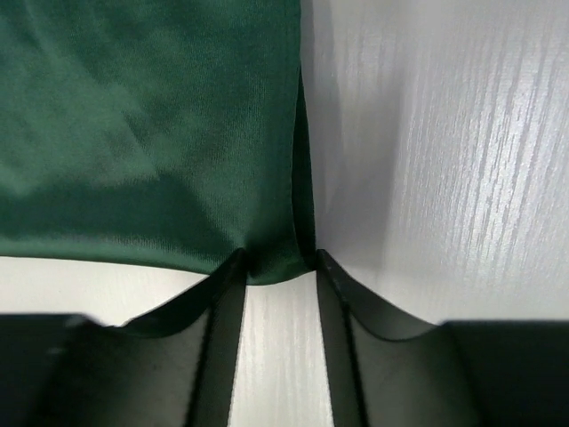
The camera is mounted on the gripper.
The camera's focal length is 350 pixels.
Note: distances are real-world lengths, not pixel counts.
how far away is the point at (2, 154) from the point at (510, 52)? The vector from the point at (510, 52) to the point at (2, 154) has a length of 22 cm.
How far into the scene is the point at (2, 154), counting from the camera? The point at (2, 154) sits 17 cm from the camera.
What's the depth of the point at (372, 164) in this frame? In this image, the depth of the point at (372, 164) is roughly 13 cm.
